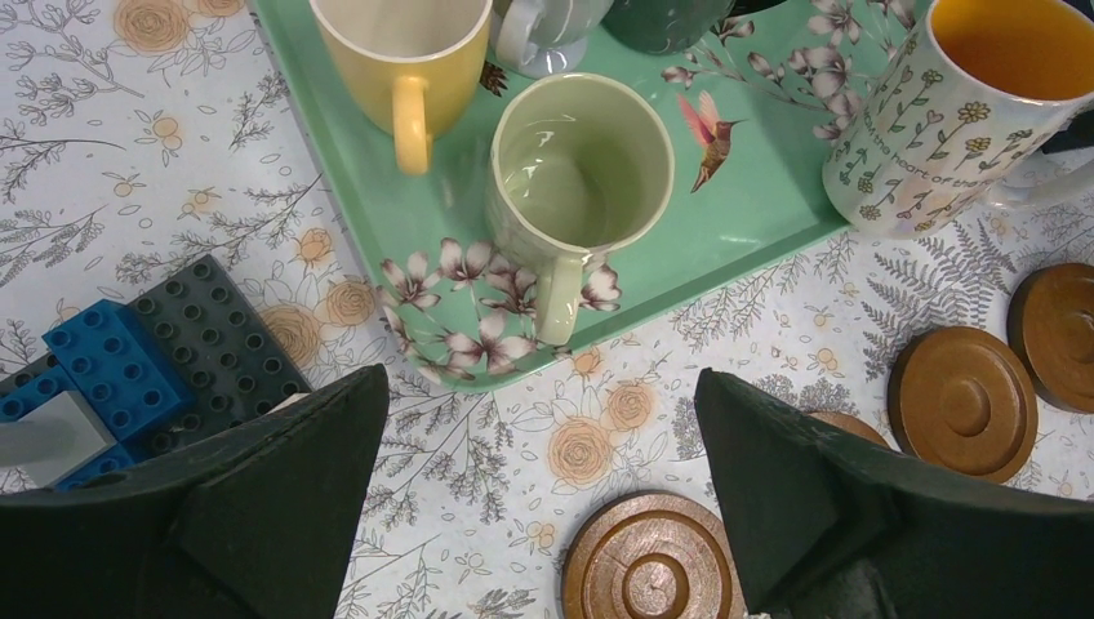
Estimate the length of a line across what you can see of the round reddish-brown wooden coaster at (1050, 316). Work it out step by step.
Actual size ≈ 9.8 cm
Edges: (1050, 267), (1050, 402)
Size in the image = 402 − 267 = 135 px
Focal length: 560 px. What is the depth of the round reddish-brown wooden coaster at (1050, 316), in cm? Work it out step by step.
Depth = focal length × actual size / size in the image = 560 × 9.8 / 135 = 40.7 cm
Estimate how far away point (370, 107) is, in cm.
27.9
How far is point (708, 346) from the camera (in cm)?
35.6
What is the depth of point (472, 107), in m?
0.345
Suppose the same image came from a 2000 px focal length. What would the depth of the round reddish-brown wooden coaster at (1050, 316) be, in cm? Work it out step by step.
Depth = focal length × actual size / size in the image = 2000 × 9.8 / 135 = 145.2 cm
